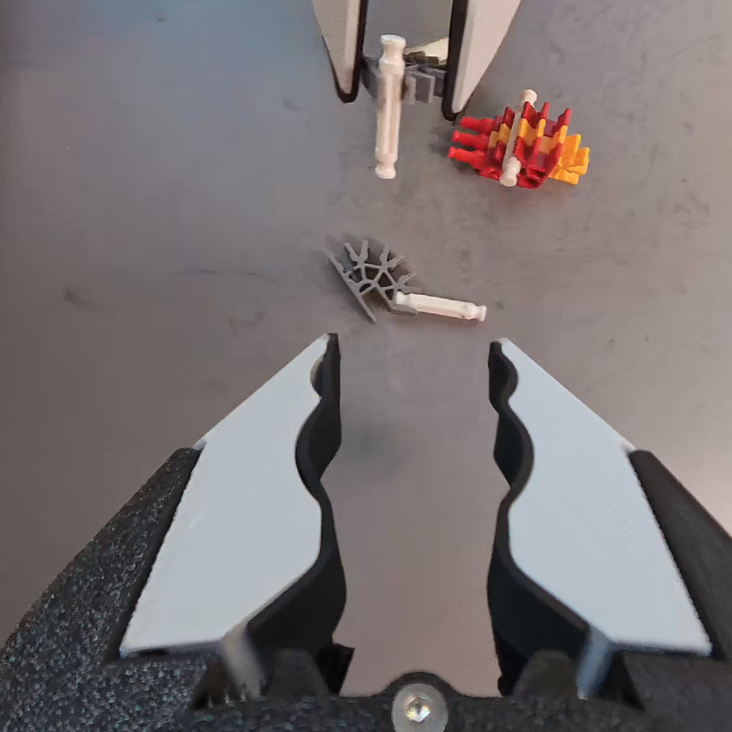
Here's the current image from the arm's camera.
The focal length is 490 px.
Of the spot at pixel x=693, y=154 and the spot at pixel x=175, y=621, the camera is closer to the spot at pixel x=175, y=621.
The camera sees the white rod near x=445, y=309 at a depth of 18 cm.
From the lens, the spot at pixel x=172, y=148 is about 20 cm away.
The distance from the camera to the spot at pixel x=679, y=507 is 8 cm.
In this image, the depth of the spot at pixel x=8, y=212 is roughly 20 cm.
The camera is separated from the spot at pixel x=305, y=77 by 20 cm.
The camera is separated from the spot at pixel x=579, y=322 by 18 cm.
